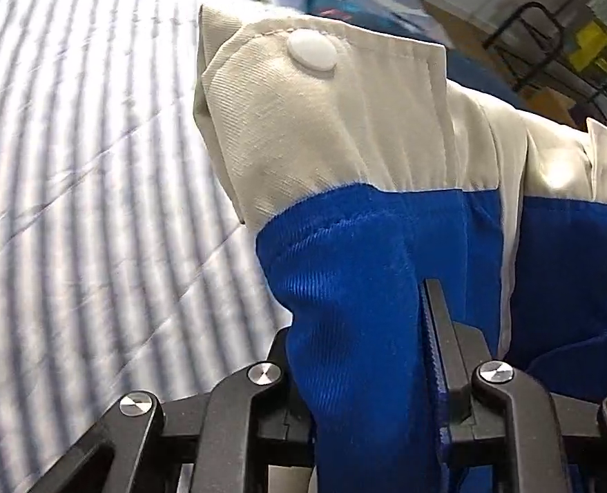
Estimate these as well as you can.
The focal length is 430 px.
Taking the spot at pixel (102, 392) as the reference, the spot at pixel (579, 43) is farther away by 166.6cm.
Measured from the camera, the spot at pixel (242, 143) is 10.0cm away.
The camera is separated from the spot at pixel (384, 485) by 8.5cm.
The straight-line distance between the spot at pixel (81, 337) and the spot at pixel (579, 43) is 265.0cm.
The distance from the camera to the spot at pixel (239, 76) is 10.0cm.
The distance from the camera to the spot at pixel (81, 337) comes out to 22.1cm.
